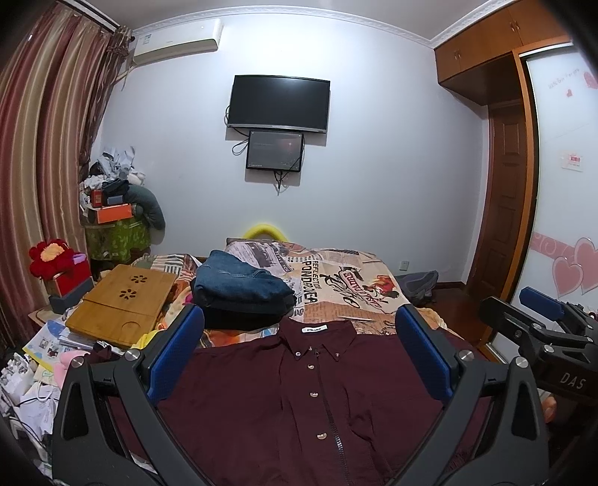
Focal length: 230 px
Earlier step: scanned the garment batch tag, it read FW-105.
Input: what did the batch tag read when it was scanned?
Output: FW-105
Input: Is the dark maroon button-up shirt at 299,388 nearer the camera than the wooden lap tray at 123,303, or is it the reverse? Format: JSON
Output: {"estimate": "dark maroon button-up shirt"}
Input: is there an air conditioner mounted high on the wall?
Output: Yes, there's a white one at the upper left.
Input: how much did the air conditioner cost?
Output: Can't tell the air conditioner's price from a photo.
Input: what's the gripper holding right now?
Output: nothing that I can see
